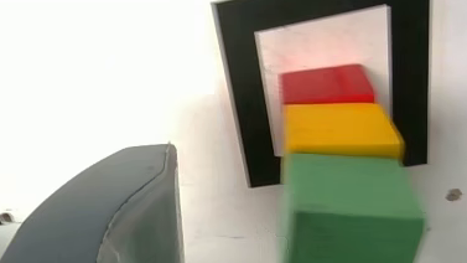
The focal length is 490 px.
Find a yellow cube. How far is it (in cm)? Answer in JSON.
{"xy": [341, 128], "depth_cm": 18.8}
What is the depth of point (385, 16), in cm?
22.5
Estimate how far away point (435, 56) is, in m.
0.23
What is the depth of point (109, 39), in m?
0.25
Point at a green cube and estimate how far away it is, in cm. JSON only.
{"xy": [354, 218], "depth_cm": 14.5}
